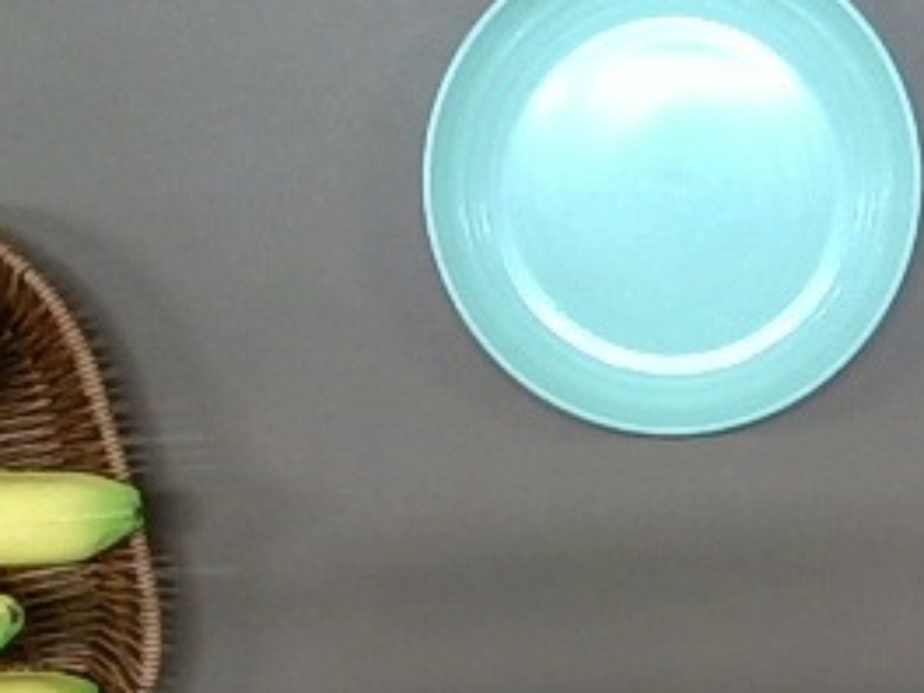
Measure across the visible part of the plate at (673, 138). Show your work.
Actual size ≈ 19.8 cm
Edge pixels: (425, 180), (922, 180)
Size in the image = 922 − 425 = 497 px
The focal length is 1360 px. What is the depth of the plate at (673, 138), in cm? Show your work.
Depth = focal length × actual size / size in the image = 1360 × 19.8 / 497 = 54.2 cm
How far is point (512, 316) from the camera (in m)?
0.559
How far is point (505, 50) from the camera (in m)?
0.540
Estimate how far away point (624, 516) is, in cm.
58.6
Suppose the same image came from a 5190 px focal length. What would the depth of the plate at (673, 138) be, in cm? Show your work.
Depth = focal length × actual size / size in the image = 5190 × 19.8 / 497 = 206.8 cm
